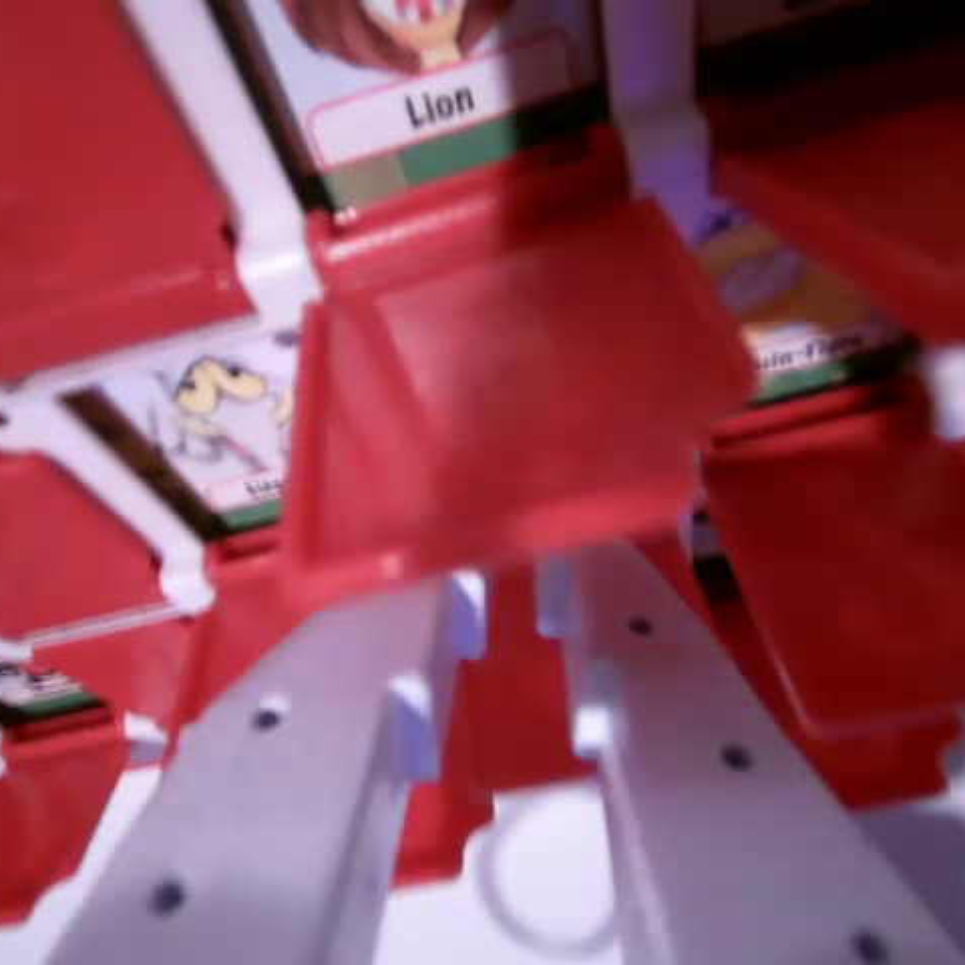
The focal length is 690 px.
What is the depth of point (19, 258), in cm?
5.4
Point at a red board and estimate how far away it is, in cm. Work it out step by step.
Pixel: (901, 592)
Opposite edges: (827, 395), (957, 707)
Apparent size = sqrt((957 - 827)^2 + (707 - 395)^2) = 338 px
True size: about 3.6 cm
Distance from the camera = focal length * true size / apparent size = 690 * 3.6 / 338 = 7.3 cm
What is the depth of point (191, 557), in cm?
8.9
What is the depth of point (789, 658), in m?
0.07
